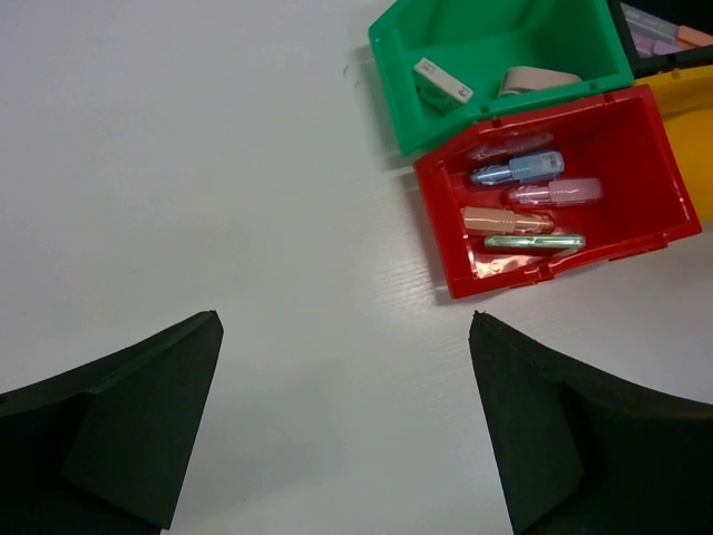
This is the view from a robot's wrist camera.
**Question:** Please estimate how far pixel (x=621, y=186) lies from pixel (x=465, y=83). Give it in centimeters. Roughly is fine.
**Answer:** Around 17 centimeters, point to point.

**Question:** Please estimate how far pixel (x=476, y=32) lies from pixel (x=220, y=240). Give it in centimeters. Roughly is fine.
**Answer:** Around 30 centimeters, point to point.

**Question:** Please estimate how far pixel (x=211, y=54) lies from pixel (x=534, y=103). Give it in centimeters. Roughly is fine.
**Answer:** Around 29 centimeters, point to point.

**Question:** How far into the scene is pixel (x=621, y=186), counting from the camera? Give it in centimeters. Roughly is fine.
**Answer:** It's 36 centimeters away.

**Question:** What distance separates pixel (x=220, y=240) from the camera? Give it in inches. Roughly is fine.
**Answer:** Close to 15 inches.

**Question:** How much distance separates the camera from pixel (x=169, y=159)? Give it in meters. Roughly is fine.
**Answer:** Estimated at 0.38 meters.

